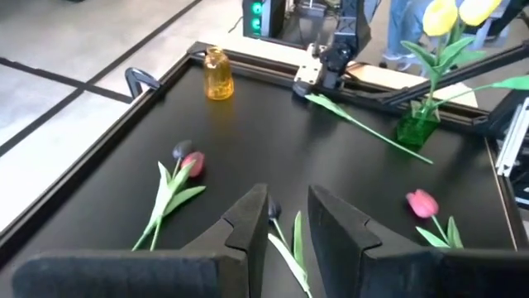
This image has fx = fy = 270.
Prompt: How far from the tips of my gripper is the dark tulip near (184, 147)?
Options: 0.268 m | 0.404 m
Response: 0.404 m

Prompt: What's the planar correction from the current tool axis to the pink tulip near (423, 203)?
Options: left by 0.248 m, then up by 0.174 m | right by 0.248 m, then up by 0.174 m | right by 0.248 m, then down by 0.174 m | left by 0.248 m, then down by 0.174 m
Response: right by 0.248 m, then down by 0.174 m

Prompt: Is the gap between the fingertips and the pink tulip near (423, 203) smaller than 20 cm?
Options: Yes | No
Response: No

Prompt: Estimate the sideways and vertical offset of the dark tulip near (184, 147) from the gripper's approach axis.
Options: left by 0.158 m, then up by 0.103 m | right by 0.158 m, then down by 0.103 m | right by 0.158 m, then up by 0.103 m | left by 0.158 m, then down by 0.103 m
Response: left by 0.158 m, then down by 0.103 m

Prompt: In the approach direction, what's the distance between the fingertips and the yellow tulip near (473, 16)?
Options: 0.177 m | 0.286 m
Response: 0.286 m

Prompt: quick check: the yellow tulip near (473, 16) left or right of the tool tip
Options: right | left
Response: right

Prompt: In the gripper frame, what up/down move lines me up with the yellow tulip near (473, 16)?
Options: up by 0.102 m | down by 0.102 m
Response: up by 0.102 m

